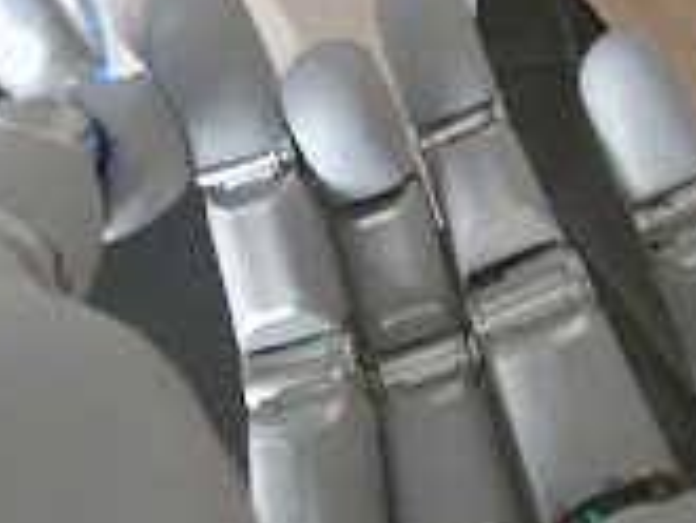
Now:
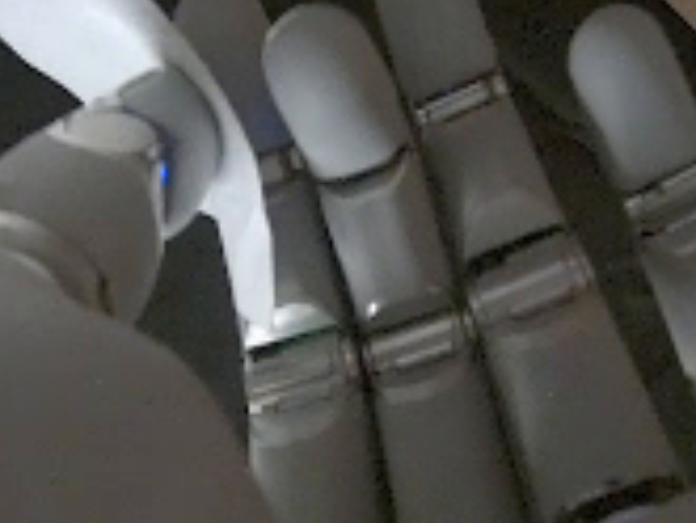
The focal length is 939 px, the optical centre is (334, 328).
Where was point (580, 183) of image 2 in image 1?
out of view
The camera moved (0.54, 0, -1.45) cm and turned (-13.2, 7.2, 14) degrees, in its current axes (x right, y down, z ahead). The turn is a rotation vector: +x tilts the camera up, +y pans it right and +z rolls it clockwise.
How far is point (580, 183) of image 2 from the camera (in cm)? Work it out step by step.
In image 1: out of view, so can't triangulate
Estimated depth ≈ 51.9 cm
